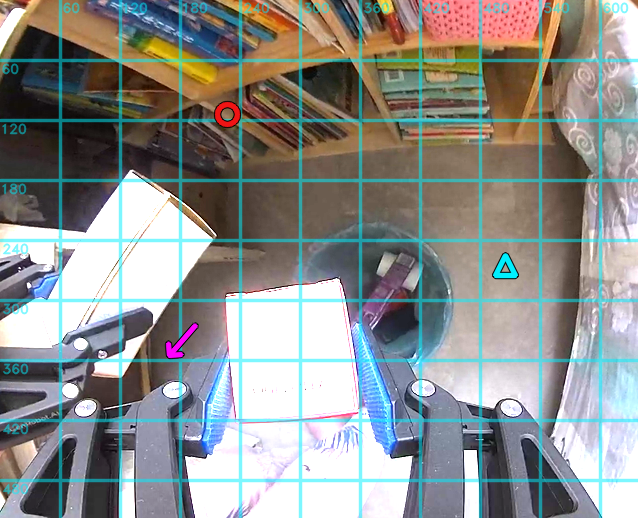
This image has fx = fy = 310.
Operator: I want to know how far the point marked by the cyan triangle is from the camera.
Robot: It's roughly 58 centimeters from the lens.
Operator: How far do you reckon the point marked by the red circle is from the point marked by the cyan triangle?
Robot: I'd say 66 centimeters.
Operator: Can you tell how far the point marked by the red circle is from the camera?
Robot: Close to 54 centimeters.
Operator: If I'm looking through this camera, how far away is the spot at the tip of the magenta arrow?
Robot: About 95 centimeters from the camera.
